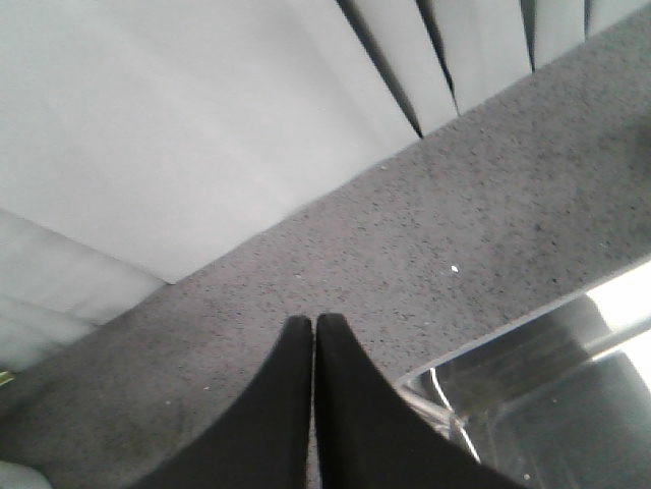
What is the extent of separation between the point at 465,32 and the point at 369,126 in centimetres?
10.4

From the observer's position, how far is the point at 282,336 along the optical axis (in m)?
0.10

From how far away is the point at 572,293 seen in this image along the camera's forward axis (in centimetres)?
35.1

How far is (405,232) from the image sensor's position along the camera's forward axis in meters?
0.41

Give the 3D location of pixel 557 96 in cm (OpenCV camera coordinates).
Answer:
(19.9, -10.4, 41.5)

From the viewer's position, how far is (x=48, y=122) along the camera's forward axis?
347mm

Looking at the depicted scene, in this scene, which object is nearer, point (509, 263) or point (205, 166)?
point (509, 263)

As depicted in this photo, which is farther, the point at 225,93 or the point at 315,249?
the point at 315,249

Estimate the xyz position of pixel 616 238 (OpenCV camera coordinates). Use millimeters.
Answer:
(209, 11, 351)

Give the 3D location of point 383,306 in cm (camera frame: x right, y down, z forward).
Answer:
(5.5, 6.7, 40.3)

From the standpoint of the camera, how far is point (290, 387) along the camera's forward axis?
8.3 centimetres

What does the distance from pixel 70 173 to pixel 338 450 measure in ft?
1.18

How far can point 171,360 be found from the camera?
0.47m

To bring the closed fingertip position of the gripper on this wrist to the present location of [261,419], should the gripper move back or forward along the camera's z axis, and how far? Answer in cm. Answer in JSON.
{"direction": "back", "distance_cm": 4.7}

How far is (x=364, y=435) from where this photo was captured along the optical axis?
69 mm

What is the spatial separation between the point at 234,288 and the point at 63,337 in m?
0.20

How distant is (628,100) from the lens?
0.39 meters

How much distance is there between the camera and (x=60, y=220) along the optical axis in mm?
394

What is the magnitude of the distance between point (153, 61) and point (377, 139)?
19.7 centimetres

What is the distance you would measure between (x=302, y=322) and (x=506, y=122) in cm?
36.7

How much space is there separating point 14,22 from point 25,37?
0.40 inches

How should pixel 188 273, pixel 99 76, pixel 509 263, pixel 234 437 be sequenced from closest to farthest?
pixel 234 437 → pixel 99 76 → pixel 509 263 → pixel 188 273

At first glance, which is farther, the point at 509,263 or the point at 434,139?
the point at 434,139

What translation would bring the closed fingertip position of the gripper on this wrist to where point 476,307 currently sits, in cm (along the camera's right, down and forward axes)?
(11.8, 3.2, 25.1)

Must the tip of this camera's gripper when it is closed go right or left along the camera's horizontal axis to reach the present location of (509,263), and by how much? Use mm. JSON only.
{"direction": "right", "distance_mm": 142}

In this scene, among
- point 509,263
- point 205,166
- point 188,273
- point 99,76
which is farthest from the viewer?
point 188,273

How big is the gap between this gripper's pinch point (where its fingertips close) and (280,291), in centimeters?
33.1
